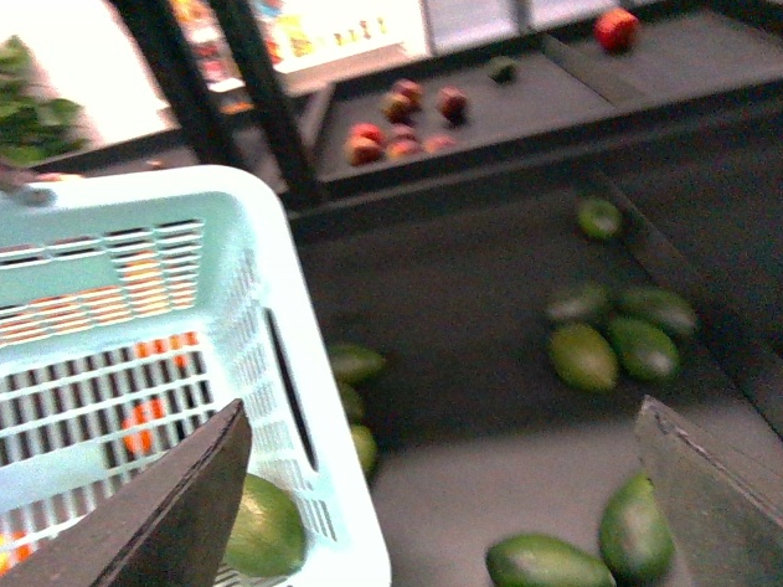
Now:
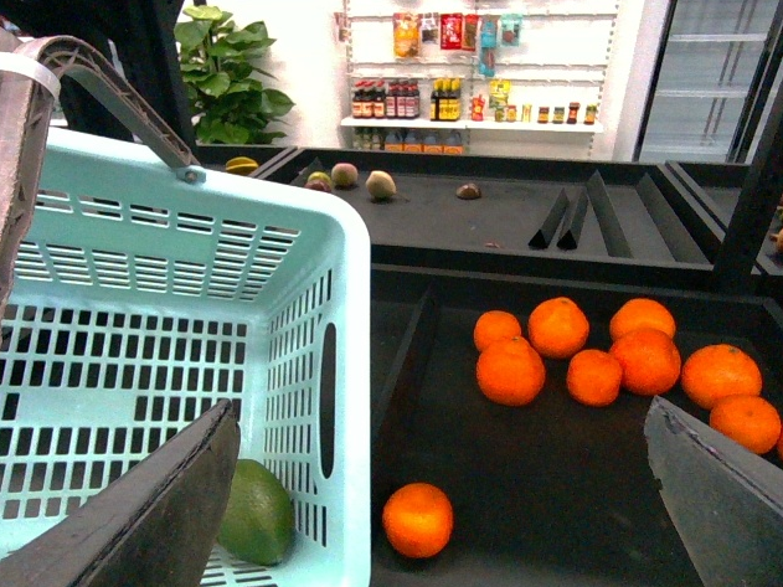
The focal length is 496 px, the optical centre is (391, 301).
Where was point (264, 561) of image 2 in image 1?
[282, 570]
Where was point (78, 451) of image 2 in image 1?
[59, 519]
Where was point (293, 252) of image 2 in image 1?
[205, 242]
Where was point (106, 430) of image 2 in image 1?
[80, 489]
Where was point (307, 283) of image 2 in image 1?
[232, 271]
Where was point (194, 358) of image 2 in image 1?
[149, 384]
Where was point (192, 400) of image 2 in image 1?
[163, 427]
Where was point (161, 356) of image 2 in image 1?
[114, 394]
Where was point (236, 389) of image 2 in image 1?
[206, 400]
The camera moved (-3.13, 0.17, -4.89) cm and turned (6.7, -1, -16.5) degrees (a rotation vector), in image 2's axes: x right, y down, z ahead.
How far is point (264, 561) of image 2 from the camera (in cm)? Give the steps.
Match in image 1: (282, 570)
Lens distortion: small
Corrected for the turn = (282, 570) rotated by (-6.7, 1, 16.5) degrees = (199, 603)
Parallax in x = 199 - 264 = -65 px
Pixels from centre = 199 - 391 = -192 px
Depth = (focal length * move right - pixels from centre * move ahead) / parallax = (496 * (-3.13) - (-192) * (-4.89)) / (-65) = (-1552.48 - 938.88) / (-65) = -2491.36 / (-65) = 38.3 cm
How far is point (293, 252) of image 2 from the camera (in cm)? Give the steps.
Match in image 1: (205, 242)
Lens distortion: small
Corrected for the turn = (205, 242) rotated by (-6.7, 1, 16.5) degrees = (233, 252)
Parallax in x = 233 - 293 = -60 px
Pixels from centre = 233 - 391 = -158 px
Depth = (focal length * move right - pixels from centre * move ahead) / parallax = (496 * (-3.13) - (-158) * (-4.89)) / (-60) = (-1552.48 - 772.62) / (-60) = -2325.1 / (-60) = 38.8 cm
